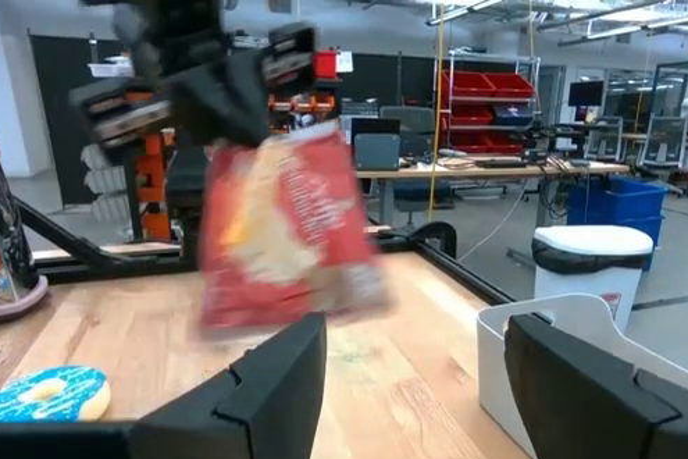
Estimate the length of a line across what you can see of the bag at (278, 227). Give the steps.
Real size ≈ 9.3 cm
Endpoints: (202, 239), (362, 214)
Apparent size = √((362 - 202)² + (239 - 214)²) = 162 px
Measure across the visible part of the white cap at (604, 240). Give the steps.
Real size ≈ 43.2 cm
Endpoints: (538, 240), (651, 240)
Apparent size = 651 - 538 = 113 px
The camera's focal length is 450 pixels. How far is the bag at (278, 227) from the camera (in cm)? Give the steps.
Distance = focal length · real size / apparent size = 450 · 9.3 / 162 = 25.8 cm
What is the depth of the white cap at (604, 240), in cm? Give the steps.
Distance = focal length · real size / apparent size = 450 · 43.2 / 113 = 172.0 cm
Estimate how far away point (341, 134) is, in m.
0.313
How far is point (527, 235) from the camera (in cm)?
355.1
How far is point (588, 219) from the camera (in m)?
2.801
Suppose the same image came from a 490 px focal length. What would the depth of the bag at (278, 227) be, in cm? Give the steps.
Distance = focal length · real size / apparent size = 490 · 9.3 / 162 = 28.1 cm
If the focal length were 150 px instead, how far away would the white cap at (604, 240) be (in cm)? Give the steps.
Distance = focal length · real size / apparent size = 150 · 43.2 / 113 = 57.3 cm
